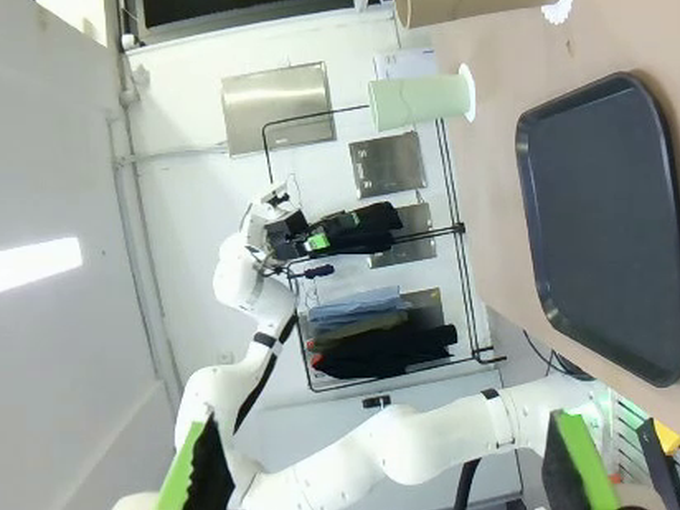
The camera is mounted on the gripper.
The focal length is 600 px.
Given the spot at pixel (104, 165) and the spot at pixel (458, 385), return the one farther from the camera. Tell me briefly.
Answer:
The spot at pixel (458, 385).
Out of the spot at pixel (583, 25) and the spot at pixel (83, 428), which is closer in? Tell me briefly.
Answer:
That's the spot at pixel (583, 25).
Between the spot at pixel (126, 274) and the spot at pixel (104, 165), what's the distance? Tell me briefly.
Answer:
Approximately 2.5 feet.
